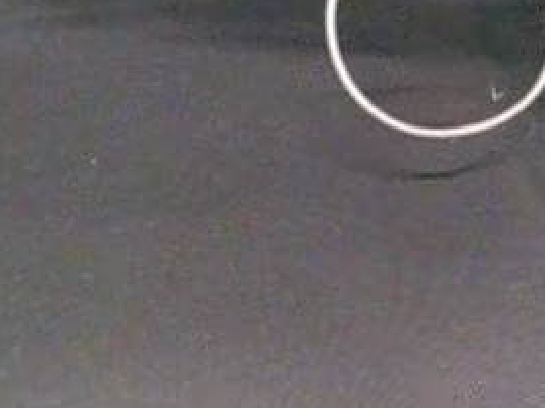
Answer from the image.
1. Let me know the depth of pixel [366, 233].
About 28.3 centimeters.
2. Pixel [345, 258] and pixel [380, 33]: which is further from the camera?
Pixel [380, 33].
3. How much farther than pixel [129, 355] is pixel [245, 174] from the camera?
About 5.9 centimeters.
